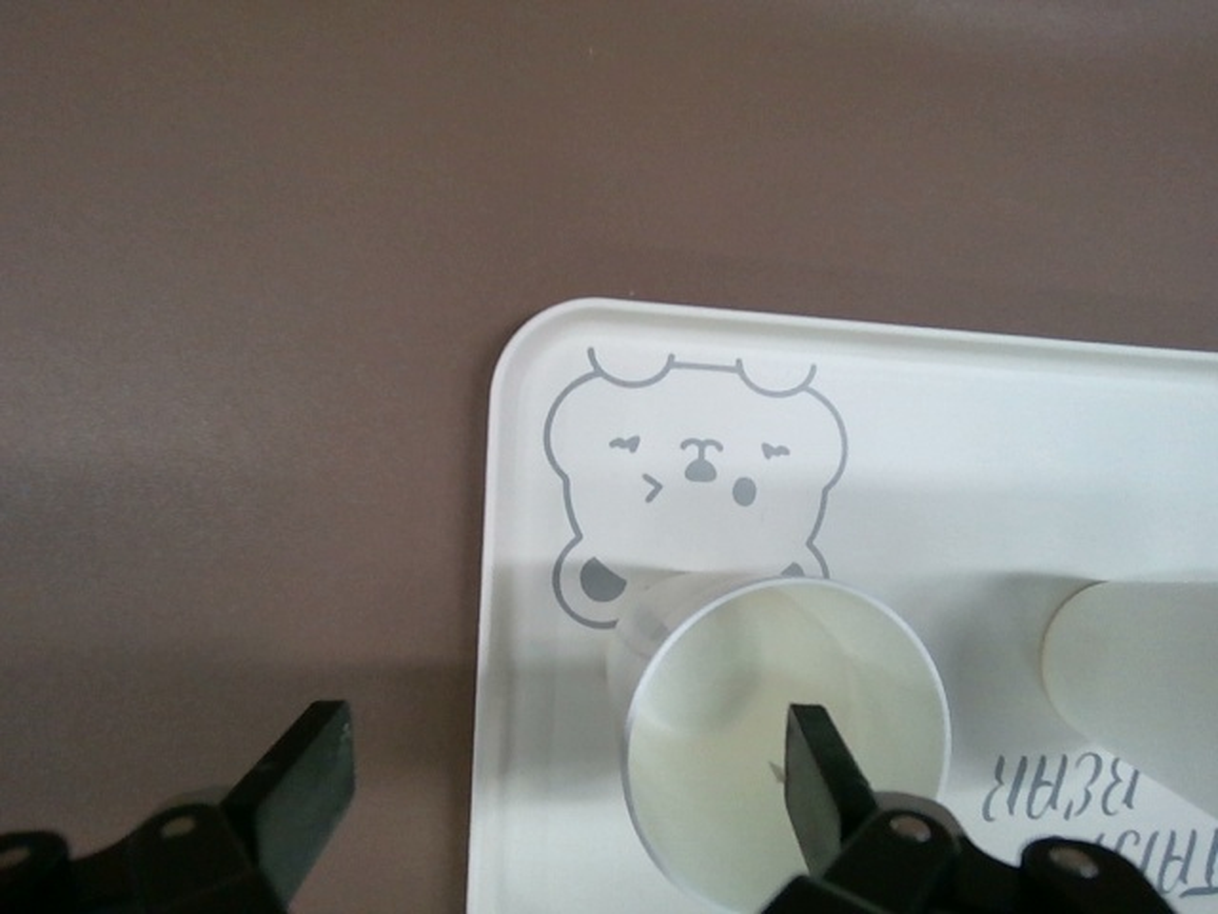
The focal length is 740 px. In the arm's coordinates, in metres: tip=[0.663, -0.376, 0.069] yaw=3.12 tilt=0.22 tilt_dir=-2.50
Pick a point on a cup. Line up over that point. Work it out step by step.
Cup: pixel (712, 652)
Where the gripper would land: (544, 671)
Error right in the image ≈ 0.056 m
Error up in the image ≈ 0.003 m
Image right, in the arm's axes = (cos(yaw), sin(yaw)) = (cos(3.12), sin(3.12)) = (-1.000, 0.022)
Image up, in the arm's axes = (-sin(yaw), cos(yaw)) = (-0.022, -1.000)
Move = error right × image right + error up × image up = 0.056 × (-1.000, 0.022) + 0.003 × (-0.022, -1.000) = (-0.056, -0.002) m
New position = tip + move = (0.663, -0.376) + (-0.056, -0.002) = (0.607, -0.378) m
Length of the move = √((-0.056)² + (-0.002)²) = 0.056 m
Already lined up (within 0.02 m)? 0.056 ≥ 0.02, so no
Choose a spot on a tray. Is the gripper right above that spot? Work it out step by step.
Tray: pixel (965, 476)
Where the gripper would land: (544, 671)
Error right in the image ≈ 0.151 m
Error up in the image ≈ 0.060 m
Image right, in the arm's axes = (cos(yaw), sin(yaw)) = (cos(3.12), sin(3.12)) = (-1.000, 0.022)
Image up, in the arm's axes = (-sin(yaw), cos(yaw)) = (-0.022, -1.000)
Move = error right × image right + error up × image up = 0.151 × (-1.000, 0.022) + 0.060 × (-0.022, -1.000) = (-0.152, -0.057) m
New position = tip + move = (0.663, -0.376) + (-0.152, -0.057) = (0.511, -0.433) m
Length of the move = √((-0.152)² + (-0.057)²) = 0.162 m
Lined up (within 0.02 m)? 0.162 ≥ 0.02, so no
